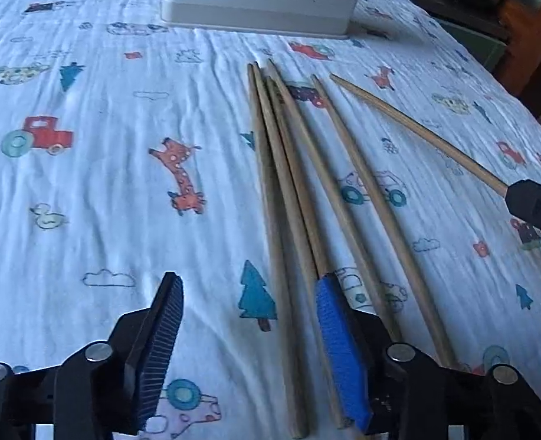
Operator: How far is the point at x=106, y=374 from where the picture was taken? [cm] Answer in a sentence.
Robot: From where the picture was taken, the point at x=106, y=374 is about 6.9 cm away.
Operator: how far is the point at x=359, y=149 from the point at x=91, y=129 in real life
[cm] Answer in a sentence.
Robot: The vector from the point at x=91, y=129 to the point at x=359, y=149 has a length of 16.7 cm.
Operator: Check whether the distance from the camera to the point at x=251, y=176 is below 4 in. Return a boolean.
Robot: False
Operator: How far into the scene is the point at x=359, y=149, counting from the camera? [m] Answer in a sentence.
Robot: The z-distance from the camera to the point at x=359, y=149 is 0.230 m.
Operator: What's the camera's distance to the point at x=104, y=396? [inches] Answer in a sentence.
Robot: From the viewpoint of this photo, the point at x=104, y=396 is 2.6 in away.
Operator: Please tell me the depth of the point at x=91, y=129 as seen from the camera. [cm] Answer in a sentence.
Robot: Seen from the camera, the point at x=91, y=129 lies at a depth of 18.7 cm.
